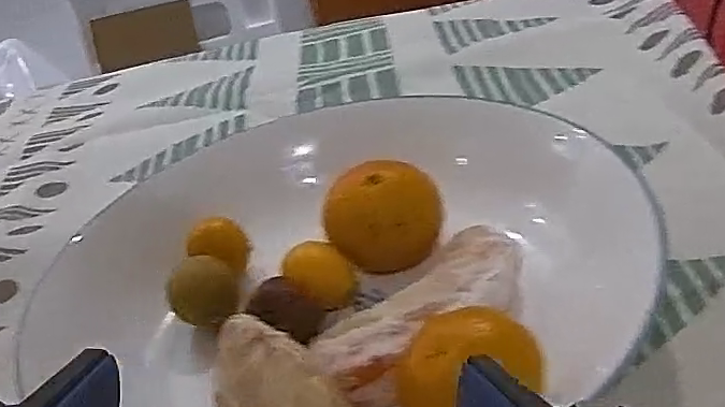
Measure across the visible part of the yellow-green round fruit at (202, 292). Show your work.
Real size ≈ 2.3 cm
Edge pixels: (188, 322), (219, 260)
Size in the image = √((219 − 188)² + (322 − 260)²) = 69 px
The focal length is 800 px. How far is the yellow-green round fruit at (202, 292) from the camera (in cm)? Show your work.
Distance from the camera = focal length × real size / size in the image = 800 × 2.3 / 69 = 26.7 cm
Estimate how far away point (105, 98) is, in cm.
53.1
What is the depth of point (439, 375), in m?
0.192
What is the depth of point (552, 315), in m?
0.230
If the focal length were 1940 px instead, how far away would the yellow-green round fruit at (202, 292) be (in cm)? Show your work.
Distance from the camera = focal length × real size / size in the image = 1940 × 2.3 / 69 = 64.7 cm
